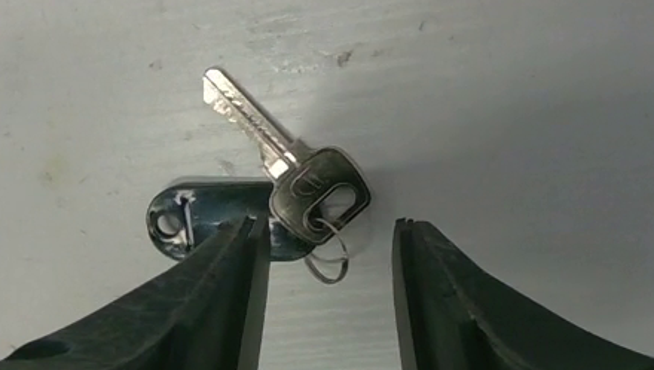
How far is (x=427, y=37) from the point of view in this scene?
149 millimetres

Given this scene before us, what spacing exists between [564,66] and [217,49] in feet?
0.273

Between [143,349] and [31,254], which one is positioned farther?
[31,254]

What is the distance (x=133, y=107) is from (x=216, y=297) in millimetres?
92

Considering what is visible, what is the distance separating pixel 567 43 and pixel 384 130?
0.047 m

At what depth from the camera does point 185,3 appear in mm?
157

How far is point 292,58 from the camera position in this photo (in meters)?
0.157

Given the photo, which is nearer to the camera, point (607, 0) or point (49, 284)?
point (607, 0)

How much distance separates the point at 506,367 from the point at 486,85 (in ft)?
0.330

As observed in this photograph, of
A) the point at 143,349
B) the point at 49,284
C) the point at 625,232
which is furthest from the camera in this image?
the point at 49,284

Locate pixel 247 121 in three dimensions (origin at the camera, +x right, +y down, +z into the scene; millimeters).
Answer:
(-20, -17, 166)

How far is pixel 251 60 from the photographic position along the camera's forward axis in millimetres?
160

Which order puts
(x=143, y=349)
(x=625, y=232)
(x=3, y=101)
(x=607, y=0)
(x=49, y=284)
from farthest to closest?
(x=49, y=284)
(x=3, y=101)
(x=625, y=232)
(x=607, y=0)
(x=143, y=349)

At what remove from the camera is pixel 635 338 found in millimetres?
170

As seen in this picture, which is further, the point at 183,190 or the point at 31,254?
the point at 31,254

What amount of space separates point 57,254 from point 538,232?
140mm

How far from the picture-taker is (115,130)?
17.6cm

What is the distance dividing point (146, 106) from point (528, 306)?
116mm

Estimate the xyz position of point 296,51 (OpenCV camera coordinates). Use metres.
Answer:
(-0.007, -0.033, 0.157)

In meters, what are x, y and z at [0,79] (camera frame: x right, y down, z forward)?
(-0.090, -0.029, 0.177)

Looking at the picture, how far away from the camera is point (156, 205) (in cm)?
17.9

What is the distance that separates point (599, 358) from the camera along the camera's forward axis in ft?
0.131

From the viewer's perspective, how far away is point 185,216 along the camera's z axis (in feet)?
0.580
